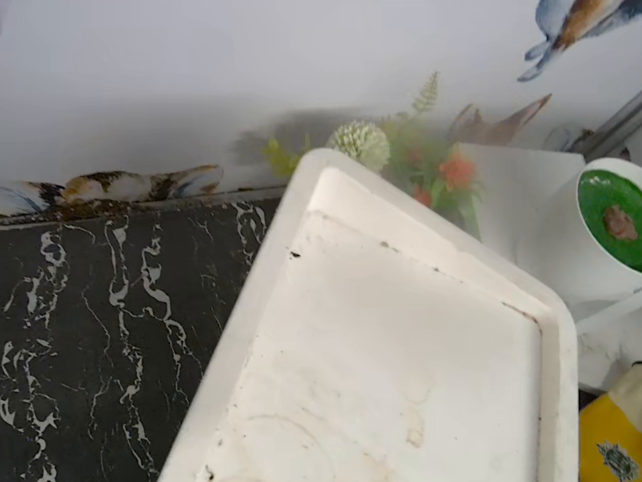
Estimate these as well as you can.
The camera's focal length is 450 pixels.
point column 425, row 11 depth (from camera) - 0.493 m.
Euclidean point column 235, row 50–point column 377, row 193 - 0.244 m.
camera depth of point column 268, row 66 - 0.466 m.
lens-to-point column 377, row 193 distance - 0.271 m.
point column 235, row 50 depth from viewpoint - 0.435 m.
